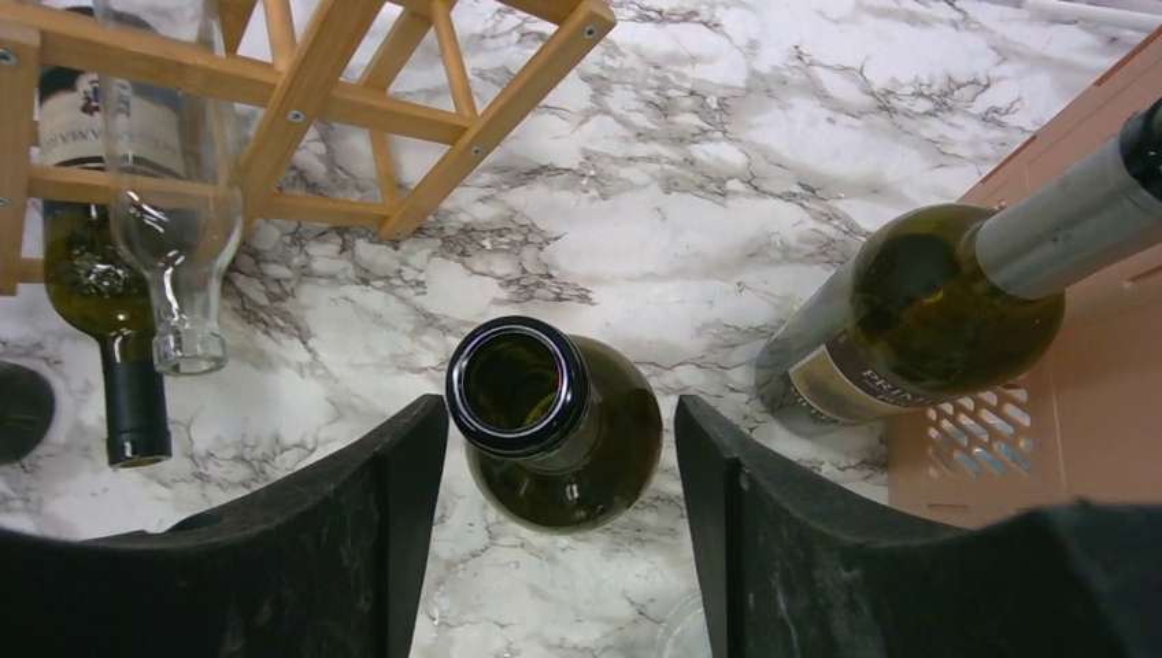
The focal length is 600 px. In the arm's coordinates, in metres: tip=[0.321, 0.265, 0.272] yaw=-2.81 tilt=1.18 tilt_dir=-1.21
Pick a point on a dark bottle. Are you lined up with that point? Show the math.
Dark bottle: pixel (99, 274)
Going straight down, the gripper lands at: (563, 407)
Error right in the picture ≈ -0.280 m
Error up in the picture ≈ 0.106 m
Picture right, in the arm's axes = (cos(yaw), sin(yaw)) = (cos(-2.81), sin(-2.81)) = (-0.946, -0.326)
Picture up, in the arm's axes = (-sin(yaw), cos(yaw)) = (0.326, -0.946)
Move = error right × picture right + error up × picture up = -0.280 × (-0.946, -0.326) + 0.106 × (0.326, -0.946) = (0.299, -0.009) m
Goal = tip + move = (0.321, 0.265) + (0.299, -0.009) = (0.620, 0.256) m
Distance to move = √(0.299² + (-0.009)²) = 0.299 m
Lined up (within 0.02 m)? 0.299 ≥ 0.02, so no
